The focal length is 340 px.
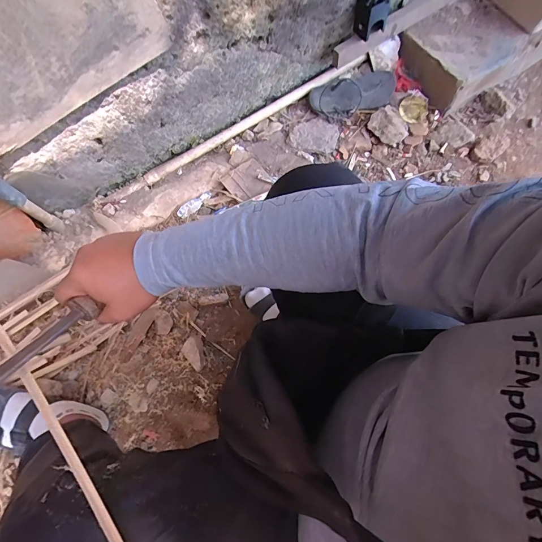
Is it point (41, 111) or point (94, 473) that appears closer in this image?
point (94, 473)

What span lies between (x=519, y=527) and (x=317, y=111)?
3.067 feet

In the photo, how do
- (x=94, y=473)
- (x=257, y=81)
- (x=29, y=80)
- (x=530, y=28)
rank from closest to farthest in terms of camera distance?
(x=94, y=473)
(x=29, y=80)
(x=257, y=81)
(x=530, y=28)

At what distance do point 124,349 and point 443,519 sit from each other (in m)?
0.700

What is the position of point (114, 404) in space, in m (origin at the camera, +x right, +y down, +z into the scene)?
(-0.341, 0.291, 0.730)

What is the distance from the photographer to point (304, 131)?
90.0 cm

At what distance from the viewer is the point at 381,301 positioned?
1.127 feet

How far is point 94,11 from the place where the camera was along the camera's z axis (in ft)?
1.748

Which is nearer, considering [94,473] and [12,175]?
[94,473]

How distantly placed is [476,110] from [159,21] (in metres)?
0.896

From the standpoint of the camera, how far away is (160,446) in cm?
71.0

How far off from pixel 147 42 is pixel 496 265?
26.85 inches

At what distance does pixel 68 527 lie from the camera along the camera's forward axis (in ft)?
0.998

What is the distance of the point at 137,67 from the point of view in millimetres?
650

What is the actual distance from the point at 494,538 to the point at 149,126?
0.862m

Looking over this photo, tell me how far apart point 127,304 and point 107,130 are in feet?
1.790

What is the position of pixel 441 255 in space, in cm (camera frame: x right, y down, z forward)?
(13.3, -1.2, 26.1)

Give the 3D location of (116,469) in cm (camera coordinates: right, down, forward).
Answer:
(-16.6, 21.3, 36.1)

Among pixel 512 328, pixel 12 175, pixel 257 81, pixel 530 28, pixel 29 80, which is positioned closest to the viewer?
pixel 512 328

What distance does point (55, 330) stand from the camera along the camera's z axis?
0.329 metres

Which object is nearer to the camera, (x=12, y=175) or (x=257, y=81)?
(x=12, y=175)

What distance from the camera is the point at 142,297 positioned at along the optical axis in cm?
35.7

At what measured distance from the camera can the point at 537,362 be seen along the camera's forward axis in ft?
0.665
